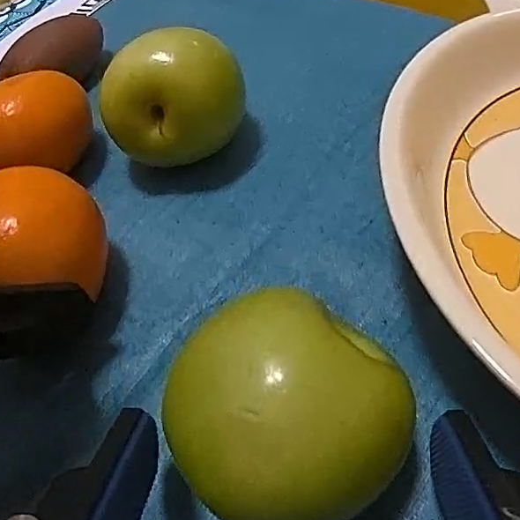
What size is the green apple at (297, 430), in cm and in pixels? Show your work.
Physical size ≈ 5.0 cm
Opposite edges: (185, 340), (379, 495)
Apparent size = √((379 - 185)² + (495 - 340)²) = 248 px
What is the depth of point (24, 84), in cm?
18.7
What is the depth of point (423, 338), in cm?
14.8
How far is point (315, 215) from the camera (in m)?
0.18
